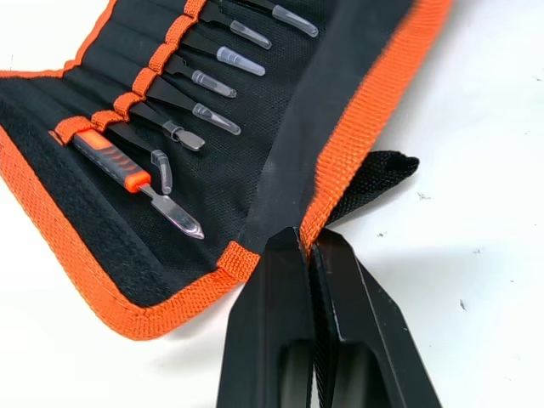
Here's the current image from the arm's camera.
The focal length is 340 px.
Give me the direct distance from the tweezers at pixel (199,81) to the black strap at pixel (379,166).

~3.4 inches.

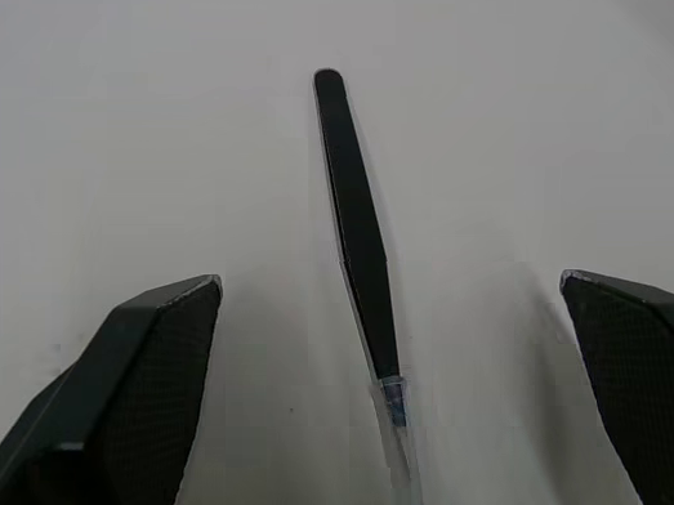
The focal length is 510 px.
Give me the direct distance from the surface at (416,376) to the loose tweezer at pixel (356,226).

~1.4 inches.

